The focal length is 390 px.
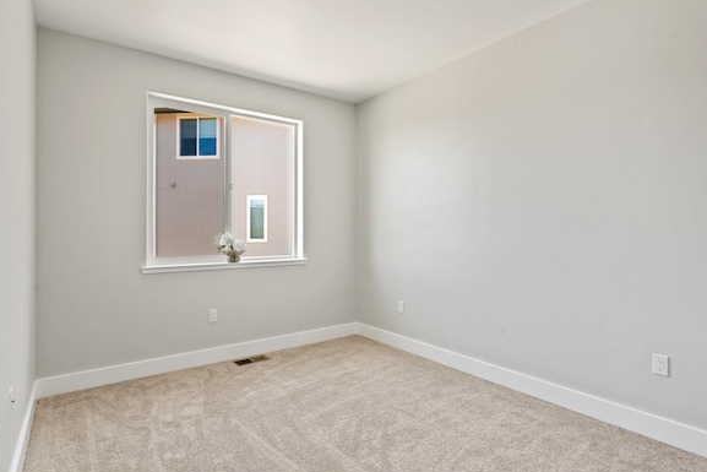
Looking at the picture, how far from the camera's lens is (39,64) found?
2.68 metres

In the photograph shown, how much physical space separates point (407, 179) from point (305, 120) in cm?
123

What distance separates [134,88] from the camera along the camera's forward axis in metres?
3.06

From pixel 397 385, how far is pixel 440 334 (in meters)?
0.75

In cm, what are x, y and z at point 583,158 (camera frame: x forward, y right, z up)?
(255, 147, 49)

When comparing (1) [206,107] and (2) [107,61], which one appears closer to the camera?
(2) [107,61]

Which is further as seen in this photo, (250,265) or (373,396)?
(250,265)

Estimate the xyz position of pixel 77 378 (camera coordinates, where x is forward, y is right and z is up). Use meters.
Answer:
(2.78, -2.00, -1.03)

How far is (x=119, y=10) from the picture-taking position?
8.34ft

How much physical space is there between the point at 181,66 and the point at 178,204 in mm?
1157

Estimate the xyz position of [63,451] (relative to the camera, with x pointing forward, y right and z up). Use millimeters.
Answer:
(1999, -1518, -1127)

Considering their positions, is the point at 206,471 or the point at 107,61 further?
the point at 107,61

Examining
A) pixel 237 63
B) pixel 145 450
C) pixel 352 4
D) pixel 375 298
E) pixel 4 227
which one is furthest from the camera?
pixel 375 298

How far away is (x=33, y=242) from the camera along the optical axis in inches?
101

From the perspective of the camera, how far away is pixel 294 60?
3.30 metres

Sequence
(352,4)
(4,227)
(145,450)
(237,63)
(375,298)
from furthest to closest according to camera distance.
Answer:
(375,298)
(237,63)
(352,4)
(145,450)
(4,227)

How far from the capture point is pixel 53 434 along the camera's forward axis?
2.16 meters

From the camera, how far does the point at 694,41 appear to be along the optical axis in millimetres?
2111

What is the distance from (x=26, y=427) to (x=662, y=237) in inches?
144

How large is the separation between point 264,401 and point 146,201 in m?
1.81

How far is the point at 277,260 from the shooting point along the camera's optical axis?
12.6ft

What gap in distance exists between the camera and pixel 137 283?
10.1ft

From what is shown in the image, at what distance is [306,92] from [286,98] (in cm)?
26
